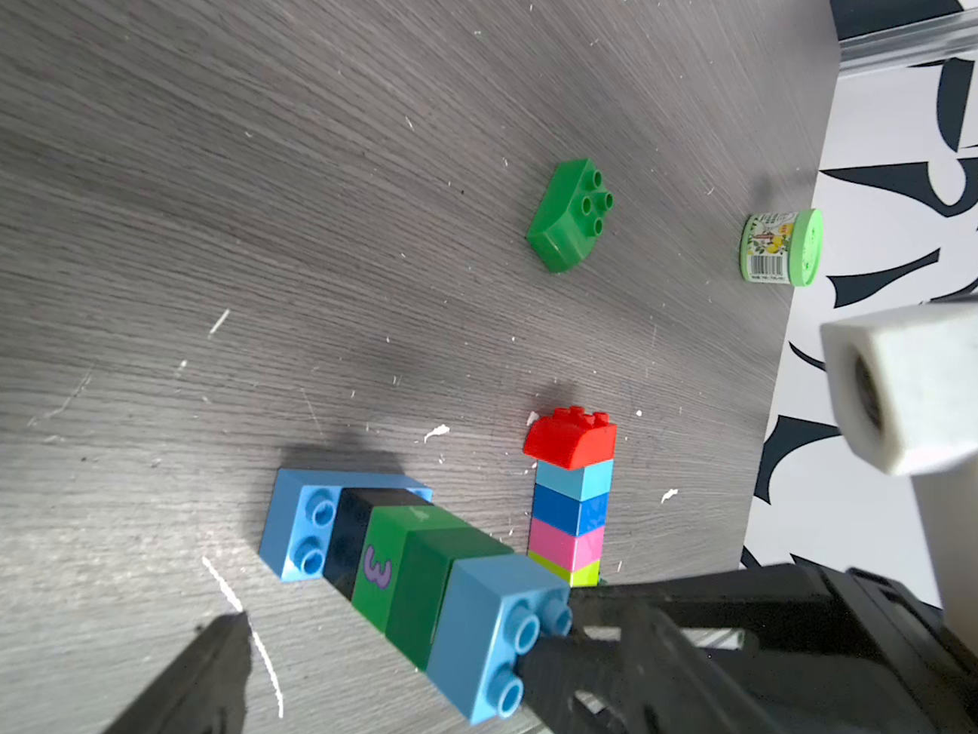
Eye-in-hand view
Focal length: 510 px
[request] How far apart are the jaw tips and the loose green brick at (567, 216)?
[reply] 21.2 cm
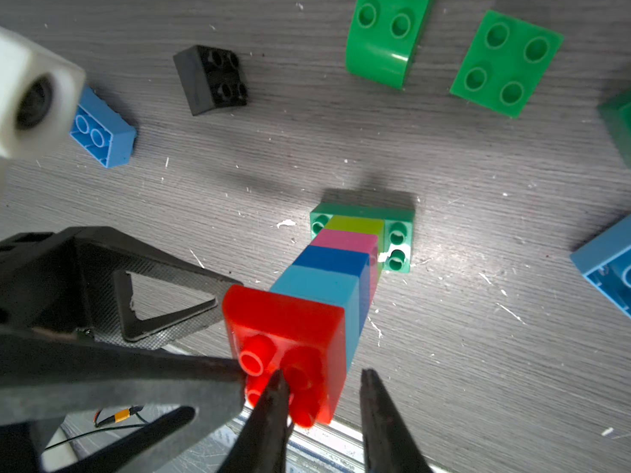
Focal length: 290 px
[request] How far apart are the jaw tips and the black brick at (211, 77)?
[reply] 15.9 cm
